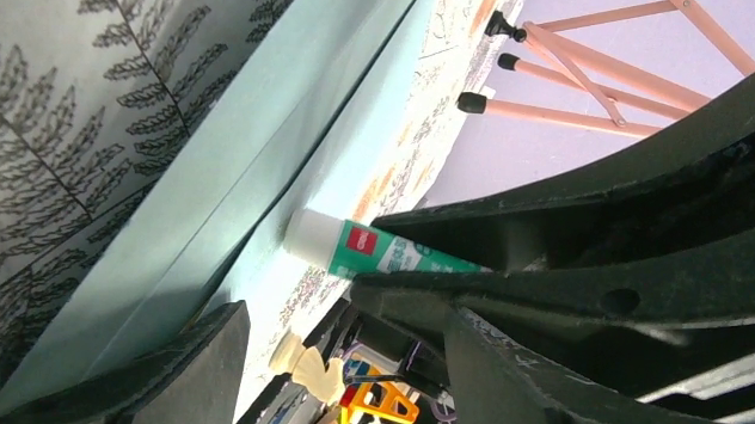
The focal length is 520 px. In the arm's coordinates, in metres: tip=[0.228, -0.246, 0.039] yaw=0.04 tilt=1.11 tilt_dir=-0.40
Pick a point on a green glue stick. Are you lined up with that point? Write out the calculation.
Green glue stick: at (345, 247)
Spot straight below the gripper: (249, 264)
Offset right in the image ~ 0.020 m
Offset up in the image ~ -0.006 m (measured parallel to the ground, though from here the point appears above the landing spot)
Image right, in the arm's axes = (cos(yaw), sin(yaw)) = (cos(0.04), sin(0.04)) = (0.999, 0.040)
Image up, in the arm's axes = (-sin(yaw), cos(yaw)) = (-0.040, 0.999)
Move = offset right * image right + offset up * image up = 0.020 * (0.999, 0.040) + (-0.006) * (-0.040, 0.999) = (0.020, -0.005) m
New position = tip + move = (0.228, -0.246) + (0.020, -0.005) = (0.248, -0.251) m
Length of the move = sqrt(0.020**2 + (-0.005)**2) = 0.021 m
Lined up (within 0.02 m)? 0.021 >= 0.02, so no
